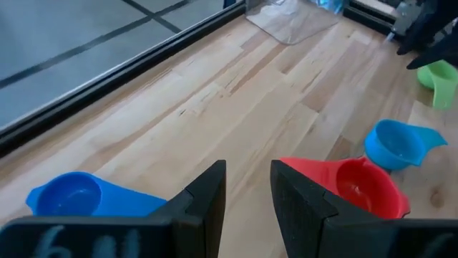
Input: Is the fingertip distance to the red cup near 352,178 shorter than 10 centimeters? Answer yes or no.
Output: no
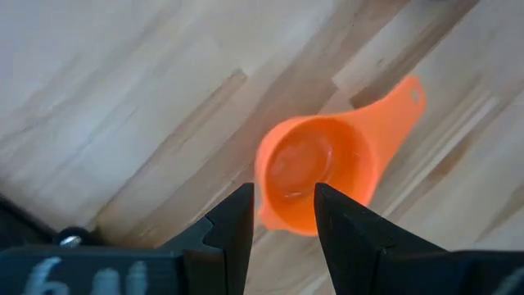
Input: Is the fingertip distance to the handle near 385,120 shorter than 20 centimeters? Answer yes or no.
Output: yes
